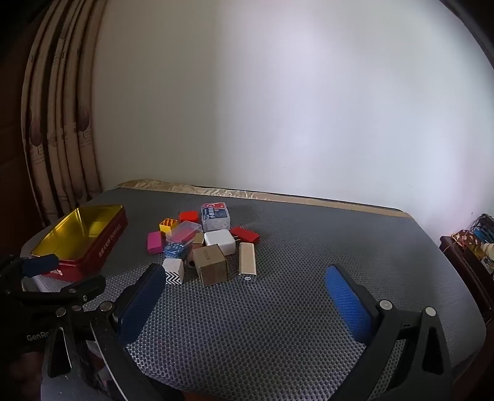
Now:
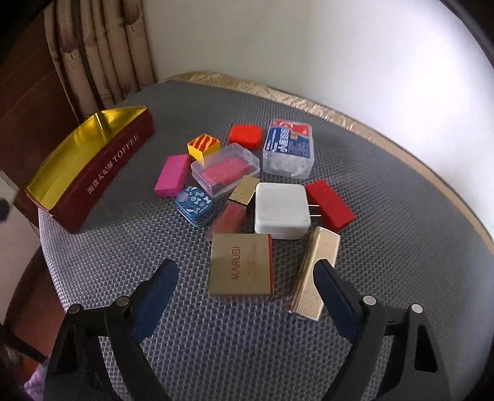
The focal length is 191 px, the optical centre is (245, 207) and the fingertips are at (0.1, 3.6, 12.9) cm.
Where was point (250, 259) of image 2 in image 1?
[212, 252]
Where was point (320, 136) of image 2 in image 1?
[232, 206]
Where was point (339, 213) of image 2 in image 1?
[251, 236]
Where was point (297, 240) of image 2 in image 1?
[233, 254]
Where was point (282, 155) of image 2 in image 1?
[213, 219]
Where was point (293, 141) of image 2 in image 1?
[216, 212]
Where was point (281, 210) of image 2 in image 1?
[219, 239]
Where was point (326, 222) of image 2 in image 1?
[244, 241]
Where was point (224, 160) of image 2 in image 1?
[182, 229]
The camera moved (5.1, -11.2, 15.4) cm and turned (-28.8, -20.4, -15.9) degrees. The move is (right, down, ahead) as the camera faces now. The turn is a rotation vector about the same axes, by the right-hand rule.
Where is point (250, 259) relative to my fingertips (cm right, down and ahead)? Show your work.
In image 1: (212, 252)
Lens distortion: small
Corrected for the turn = (212, 252) rotated by (28.8, 20.4, 15.9) degrees = (284, 153)
Parallax in y = 153 - 259 = -106 px
Pixels from centre = 153 - 207 = -54 px
Depth = (focal length * move down - pixels from centre * move ahead) / parallax = (191 * (-11.2) - (-54) * 15.4) / (-106) = (-2139.2 - (-831.6)) / (-106) = -1307.6 / (-106) = 12.3 cm
Right of the camera = (x - centre x) * depth / focal length = (250 - 245) * 12.3 / 191 = 0.3 cm
Down from the camera = (y - centre y) * depth / focal length = (259 - 207) * 12.3 / 191 = 3.3 cm
Offset = (right, down, depth) - fingertips = (0.3, 3.3, 12.3) - (0.1, 3.6, 12.9) = (0.2, -0.3, -0.6) cm
If I closed now, would that point be between the fingertips? yes
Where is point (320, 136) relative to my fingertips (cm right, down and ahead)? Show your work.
In image 1: (232, 206)
Lens distortion: too large to triangulate
Depth ≈ 27.5 cm
Right of the camera ≈ 12.1 cm
Down from the camera ≈ -11.4 cm
Offset = (right, down, depth) - fingertips = (12.1, -11.4, 27.5) - (0.1, 3.6, 12.9) = (12.0, -15.0, 14.6) cm
If I closed now, would that point be between the fingertips? no
